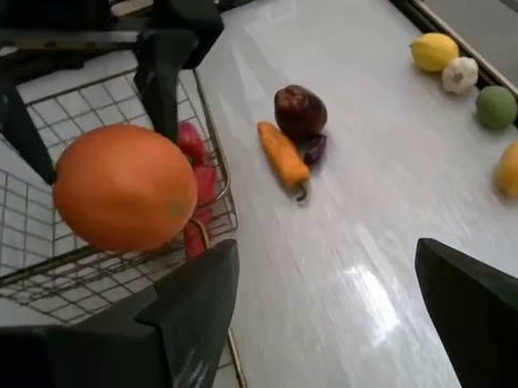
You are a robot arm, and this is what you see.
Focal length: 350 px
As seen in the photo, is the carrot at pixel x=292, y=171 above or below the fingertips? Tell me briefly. In the photo, the carrot at pixel x=292, y=171 is above the fingertips.
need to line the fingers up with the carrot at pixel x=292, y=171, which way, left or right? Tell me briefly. Should be left.
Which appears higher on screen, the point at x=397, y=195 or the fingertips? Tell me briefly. The point at x=397, y=195 is higher in the picture.
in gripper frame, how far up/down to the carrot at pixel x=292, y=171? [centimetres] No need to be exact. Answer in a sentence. Move 7 cm down.
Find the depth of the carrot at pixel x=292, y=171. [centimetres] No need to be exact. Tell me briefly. Around 44 cm.
